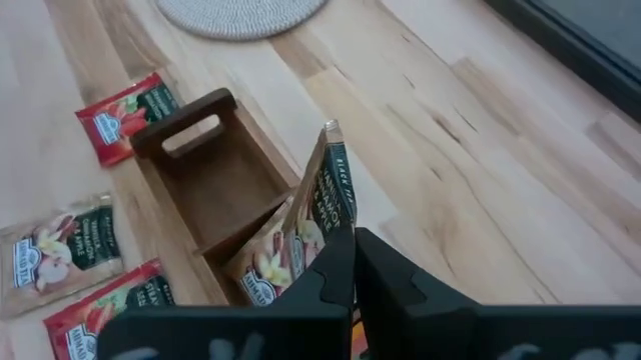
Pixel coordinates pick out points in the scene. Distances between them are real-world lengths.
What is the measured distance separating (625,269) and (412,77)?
218 millimetres

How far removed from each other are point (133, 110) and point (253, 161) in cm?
12.1

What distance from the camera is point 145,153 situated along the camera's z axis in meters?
0.203

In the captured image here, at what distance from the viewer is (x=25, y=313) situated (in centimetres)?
21.0

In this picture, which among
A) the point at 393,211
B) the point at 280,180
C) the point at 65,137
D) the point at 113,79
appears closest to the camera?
the point at 280,180

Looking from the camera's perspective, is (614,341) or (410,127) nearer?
(614,341)

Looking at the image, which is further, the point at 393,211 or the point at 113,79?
the point at 113,79

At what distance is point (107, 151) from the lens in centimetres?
26.0

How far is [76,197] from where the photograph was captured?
0.806 feet

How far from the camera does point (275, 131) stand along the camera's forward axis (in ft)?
0.897

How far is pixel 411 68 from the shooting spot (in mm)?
305

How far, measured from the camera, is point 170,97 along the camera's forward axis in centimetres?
28.4

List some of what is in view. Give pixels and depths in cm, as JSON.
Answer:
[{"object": "pale grey-green tea sachet", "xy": [318, 204], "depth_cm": 13.3}]

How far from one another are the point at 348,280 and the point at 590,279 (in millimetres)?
242

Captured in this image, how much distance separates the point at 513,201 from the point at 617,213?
78 mm

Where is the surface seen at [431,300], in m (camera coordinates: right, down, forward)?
(0.020, 0.022, 0.060)

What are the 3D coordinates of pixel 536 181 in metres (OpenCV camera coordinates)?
(0.170, -0.001, 0.255)

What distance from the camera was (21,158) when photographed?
0.260m
